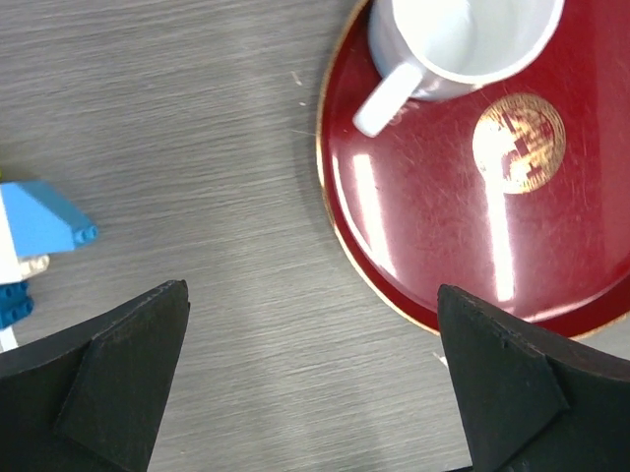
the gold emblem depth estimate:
0.310 metres
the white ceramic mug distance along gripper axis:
0.207 metres
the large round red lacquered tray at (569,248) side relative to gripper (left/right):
right
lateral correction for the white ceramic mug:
right
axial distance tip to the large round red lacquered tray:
0.123 metres
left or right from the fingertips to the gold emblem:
right
